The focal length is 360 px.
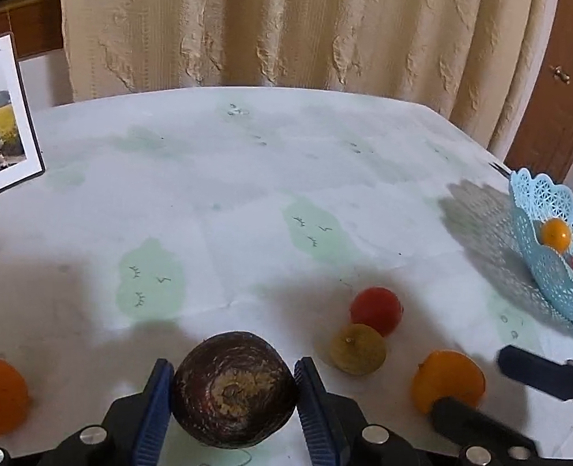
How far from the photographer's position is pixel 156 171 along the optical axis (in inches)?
11.30

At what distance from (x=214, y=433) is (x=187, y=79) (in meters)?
0.554

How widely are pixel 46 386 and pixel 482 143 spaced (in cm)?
112.7

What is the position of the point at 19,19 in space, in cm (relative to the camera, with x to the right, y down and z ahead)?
(-44.2, -40.5, 40.9)

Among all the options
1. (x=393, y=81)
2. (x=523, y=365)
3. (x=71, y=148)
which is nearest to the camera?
(x=523, y=365)

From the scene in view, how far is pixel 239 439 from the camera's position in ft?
0.314

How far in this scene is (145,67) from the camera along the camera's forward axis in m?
0.538

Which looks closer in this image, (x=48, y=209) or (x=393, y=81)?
(x=48, y=209)

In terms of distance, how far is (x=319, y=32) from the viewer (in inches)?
24.47

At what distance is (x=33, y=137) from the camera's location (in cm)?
25.3

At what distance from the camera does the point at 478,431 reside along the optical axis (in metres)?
0.109

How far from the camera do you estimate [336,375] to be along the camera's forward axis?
6.78 inches

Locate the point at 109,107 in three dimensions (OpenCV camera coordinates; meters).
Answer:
(-0.190, -0.147, 0.343)

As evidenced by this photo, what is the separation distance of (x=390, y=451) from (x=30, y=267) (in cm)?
22.9

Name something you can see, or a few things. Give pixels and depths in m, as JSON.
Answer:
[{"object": "table", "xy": [238, 172], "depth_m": 0.300}]

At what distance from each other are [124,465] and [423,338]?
0.610ft

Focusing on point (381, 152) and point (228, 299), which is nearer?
point (228, 299)

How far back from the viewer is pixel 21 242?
202mm
